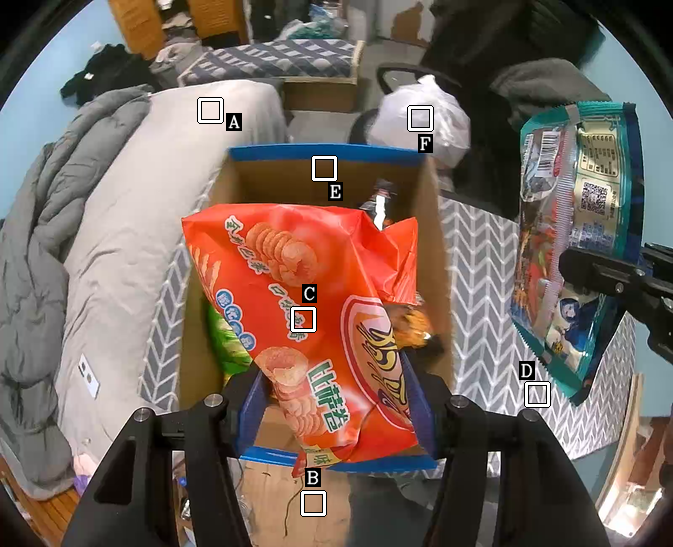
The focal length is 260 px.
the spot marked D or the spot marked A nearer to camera The spot marked D is closest.
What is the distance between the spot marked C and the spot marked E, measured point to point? My estimate is 24 cm.
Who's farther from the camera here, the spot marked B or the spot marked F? The spot marked B is the farther one.
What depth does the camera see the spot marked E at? The depth is 28 cm.
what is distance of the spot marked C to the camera Close to 9 cm.
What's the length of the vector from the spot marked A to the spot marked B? Somewhere around 166 cm.
